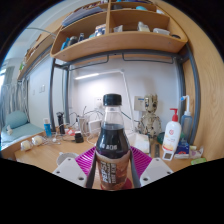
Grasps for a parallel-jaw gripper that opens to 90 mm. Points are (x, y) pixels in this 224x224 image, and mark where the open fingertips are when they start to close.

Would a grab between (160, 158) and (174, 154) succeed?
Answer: No

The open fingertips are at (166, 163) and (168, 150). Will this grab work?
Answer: No

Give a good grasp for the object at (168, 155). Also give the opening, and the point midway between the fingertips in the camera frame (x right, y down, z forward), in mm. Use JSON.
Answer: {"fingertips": [[158, 154], [176, 158]], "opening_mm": 86, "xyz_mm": [227, 186, 268]}

